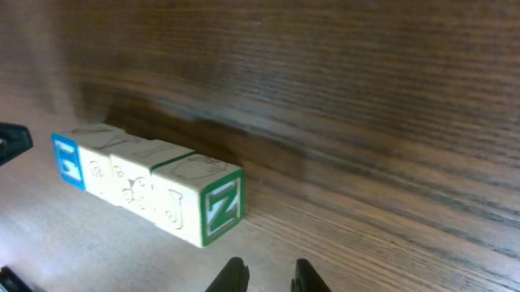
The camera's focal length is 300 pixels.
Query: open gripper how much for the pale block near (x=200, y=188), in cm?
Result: 4cm
